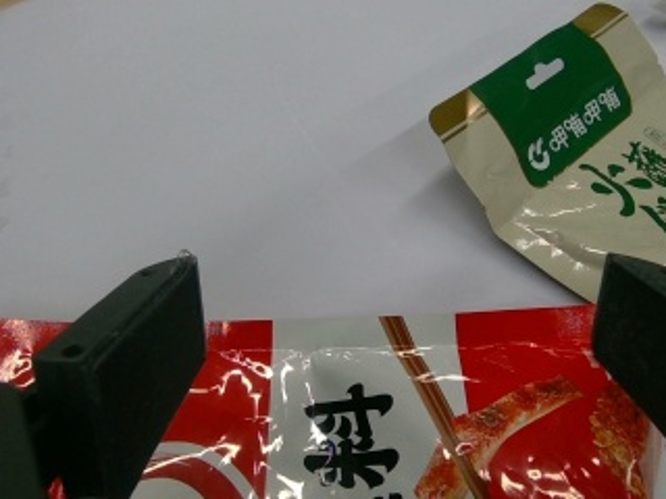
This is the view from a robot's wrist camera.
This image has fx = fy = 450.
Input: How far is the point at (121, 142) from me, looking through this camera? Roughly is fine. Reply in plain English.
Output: About 9 inches.
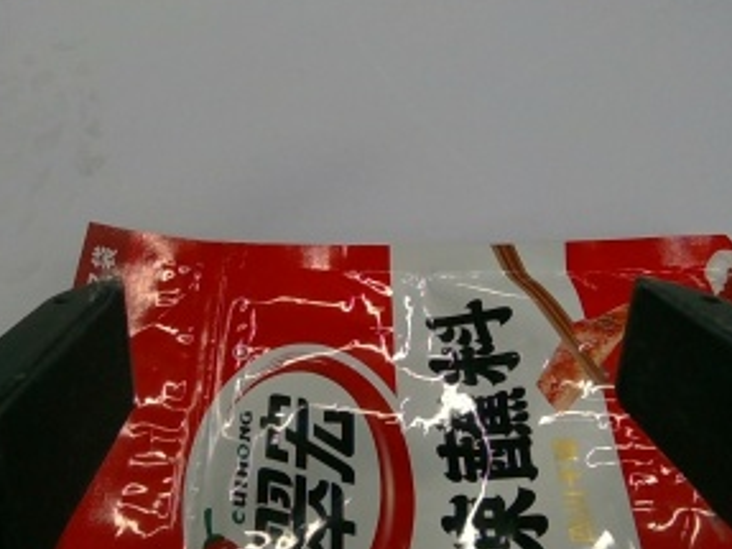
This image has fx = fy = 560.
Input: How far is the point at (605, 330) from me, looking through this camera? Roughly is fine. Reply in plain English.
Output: About 7 inches.
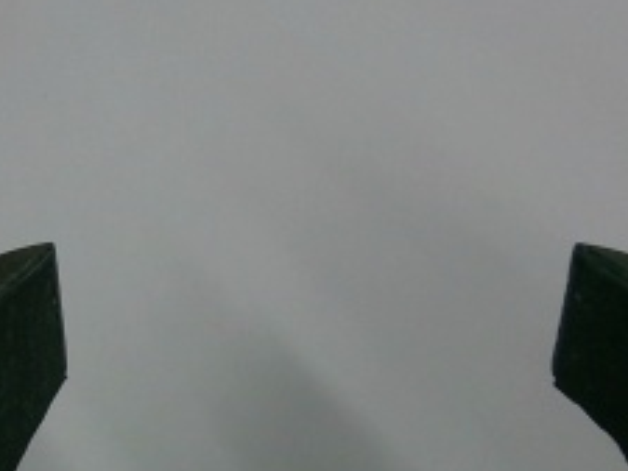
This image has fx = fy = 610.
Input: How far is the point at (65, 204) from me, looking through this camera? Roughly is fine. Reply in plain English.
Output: About 7 inches.
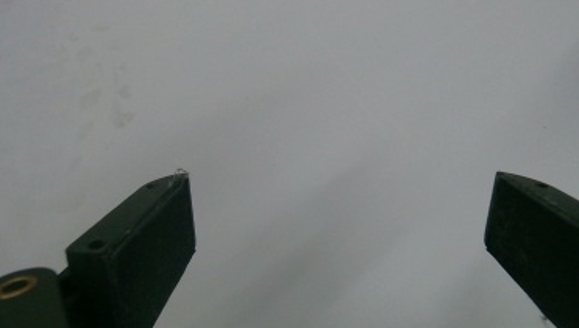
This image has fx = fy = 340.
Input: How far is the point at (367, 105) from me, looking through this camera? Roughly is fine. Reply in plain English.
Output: About 8 inches.
